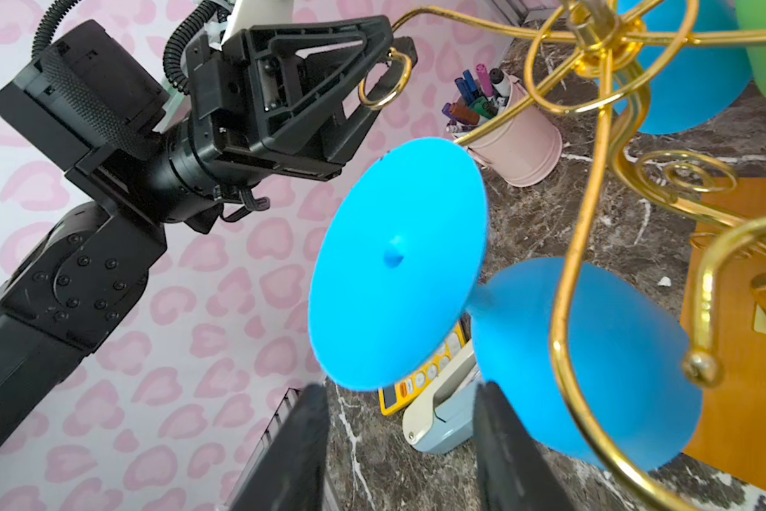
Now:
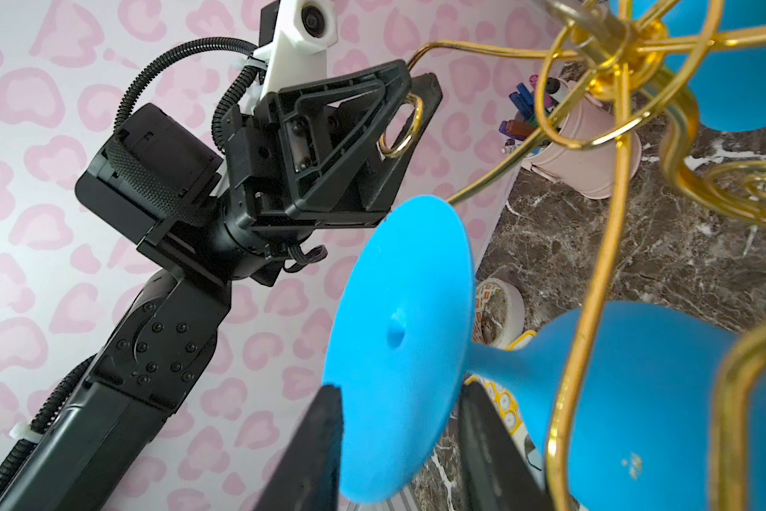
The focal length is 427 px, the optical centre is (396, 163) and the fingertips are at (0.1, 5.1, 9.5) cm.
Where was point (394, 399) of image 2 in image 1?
[389, 314]
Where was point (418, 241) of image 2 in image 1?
[426, 174]
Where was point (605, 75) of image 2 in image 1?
[590, 57]
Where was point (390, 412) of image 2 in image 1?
[384, 326]
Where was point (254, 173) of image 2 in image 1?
[223, 105]
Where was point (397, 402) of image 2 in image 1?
[392, 317]
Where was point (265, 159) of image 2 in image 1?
[234, 94]
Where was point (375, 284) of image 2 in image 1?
[372, 213]
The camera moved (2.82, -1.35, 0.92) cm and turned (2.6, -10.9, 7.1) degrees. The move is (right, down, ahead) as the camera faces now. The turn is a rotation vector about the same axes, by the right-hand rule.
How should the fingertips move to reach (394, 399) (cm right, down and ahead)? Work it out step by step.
In image 1: (389, 314)
Lens distortion: small
Without the rotation = (389, 314) rotated by (-2.6, 10.9, -7.1) degrees = (492, 334)
Parallax in x = 492 − 394 = 98 px
Pixels from centre = 492 − 396 = 96 px
Depth = (focal length × move right − pixels from centre × move ahead) ÷ parallax = (427 × 2.82 − 96 × 0.92) ÷ 98 = (1204.14 − 88.32) ÷ 98 = 1115.82 ÷ 98 = 11.4 cm
Right of the camera ≈ 0.0 cm
Down from the camera ≈ 5.9 cm
Offset = (right, down, depth) − fingertips = (0.0, 5.9, 11.4) − (0.1, 5.1, 9.5) = (-0.1, 0.8, 1.9) cm
Between the fingers? maybe
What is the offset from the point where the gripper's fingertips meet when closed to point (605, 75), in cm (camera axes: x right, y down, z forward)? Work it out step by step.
In image 1: (590, 57)
Lens distortion: small
Without the rotation = (590, 57) rotated by (-2.6, 10.9, -7.1) degrees = (679, 36)
Parallax in x = 679 − 605 = 74 px
Pixels from centre = 679 − 396 = 283 px
Depth = (focal length × move right − pixels from centre × move ahead) ÷ parallax = (427 × 2.82 − 283 × 0.92) ÷ 74 = (1204.14 − 260.36) ÷ 74 = 943.78 ÷ 74 = 12.8 cm
Right of the camera ≈ 6.2 cm
Down from the camera ≈ -2.4 cm
Offset = (right, down, depth) − fingertips = (6.2, -2.4, 12.8) − (0.1, 5.1, 9.5) = (6.1, -7.5, 3.3) cm
Between the fingers? no
